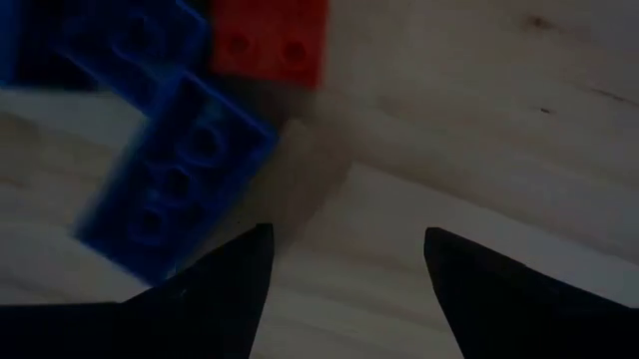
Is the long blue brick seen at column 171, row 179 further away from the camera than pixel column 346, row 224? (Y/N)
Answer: N
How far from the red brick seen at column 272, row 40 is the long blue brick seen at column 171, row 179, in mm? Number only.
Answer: 50
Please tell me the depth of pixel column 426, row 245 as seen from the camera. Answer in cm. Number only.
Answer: 10.6
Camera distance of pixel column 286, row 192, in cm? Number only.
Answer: 12.1
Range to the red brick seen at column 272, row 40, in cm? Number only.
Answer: 9.0
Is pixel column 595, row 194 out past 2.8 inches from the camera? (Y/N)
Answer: Y
